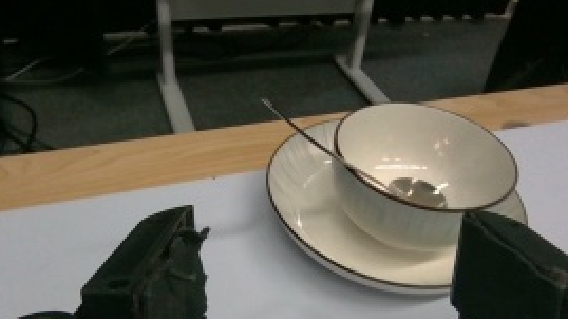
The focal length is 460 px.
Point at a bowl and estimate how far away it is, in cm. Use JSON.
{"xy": [410, 140], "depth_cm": 32.7}
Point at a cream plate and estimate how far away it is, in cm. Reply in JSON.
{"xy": [376, 265], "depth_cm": 29.9}
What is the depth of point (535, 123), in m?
0.513
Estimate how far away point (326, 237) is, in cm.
31.4
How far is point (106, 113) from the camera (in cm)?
152.6
